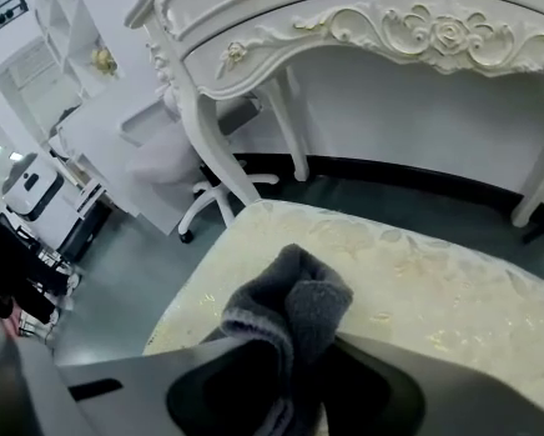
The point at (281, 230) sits 17.3cm from the camera.
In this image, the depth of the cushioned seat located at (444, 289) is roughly 9.0cm.
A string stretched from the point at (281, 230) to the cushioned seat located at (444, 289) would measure 14.0cm.
